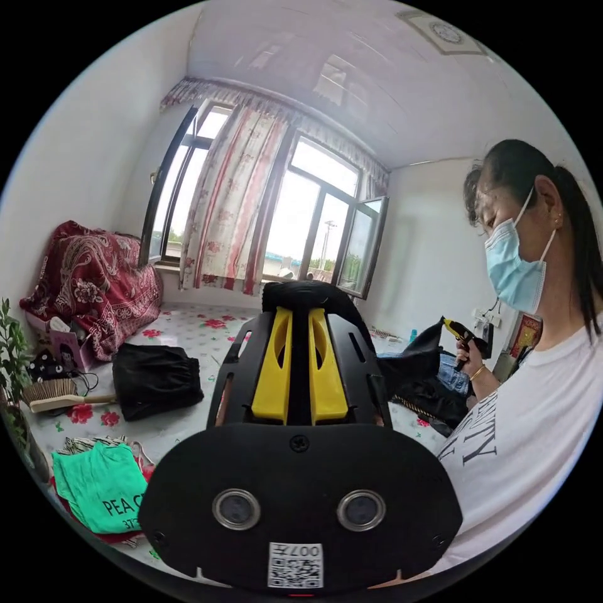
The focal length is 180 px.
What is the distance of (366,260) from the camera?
87.38 inches

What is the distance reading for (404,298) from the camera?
6.599ft

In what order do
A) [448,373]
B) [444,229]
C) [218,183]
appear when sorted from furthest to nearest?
1. [444,229]
2. [218,183]
3. [448,373]

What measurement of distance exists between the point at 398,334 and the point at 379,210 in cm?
158.7

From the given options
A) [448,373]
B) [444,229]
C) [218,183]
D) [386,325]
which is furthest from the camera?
[386,325]

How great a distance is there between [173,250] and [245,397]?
2.047 meters

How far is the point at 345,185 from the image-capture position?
207.9cm

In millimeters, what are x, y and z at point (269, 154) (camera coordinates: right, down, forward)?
(-361, -1553, 1388)

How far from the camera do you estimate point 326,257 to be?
7.587 feet

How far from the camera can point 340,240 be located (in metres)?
2.312

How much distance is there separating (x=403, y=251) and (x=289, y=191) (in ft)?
5.248

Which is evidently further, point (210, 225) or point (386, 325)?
point (386, 325)

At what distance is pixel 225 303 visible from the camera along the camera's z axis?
1.682 m

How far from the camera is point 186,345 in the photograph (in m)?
0.925

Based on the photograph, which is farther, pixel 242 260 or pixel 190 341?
pixel 242 260

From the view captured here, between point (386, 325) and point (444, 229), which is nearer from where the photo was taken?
point (444, 229)

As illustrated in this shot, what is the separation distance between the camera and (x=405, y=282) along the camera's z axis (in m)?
2.008

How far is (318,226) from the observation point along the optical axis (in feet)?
6.891

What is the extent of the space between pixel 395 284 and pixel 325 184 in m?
1.570

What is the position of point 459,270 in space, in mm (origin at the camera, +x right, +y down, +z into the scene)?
(1696, -390, 1460)

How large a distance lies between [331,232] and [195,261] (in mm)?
1699

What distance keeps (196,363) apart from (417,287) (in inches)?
88.89

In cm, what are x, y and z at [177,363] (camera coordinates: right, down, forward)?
(-50.2, 22.8, 56.8)
